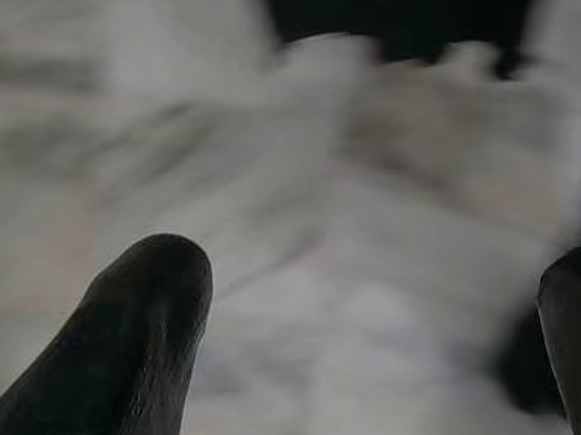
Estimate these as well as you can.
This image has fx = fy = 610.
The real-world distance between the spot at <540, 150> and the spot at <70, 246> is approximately 64.1 cm.
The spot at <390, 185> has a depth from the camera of 81.7 cm.
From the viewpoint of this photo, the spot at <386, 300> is 75.9 cm away.
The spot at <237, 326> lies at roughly 75.7 cm from the camera.
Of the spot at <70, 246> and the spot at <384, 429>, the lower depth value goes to the spot at <384, 429>.
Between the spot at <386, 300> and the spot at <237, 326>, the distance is 18.8 cm.
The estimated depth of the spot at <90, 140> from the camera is 87.5 cm.
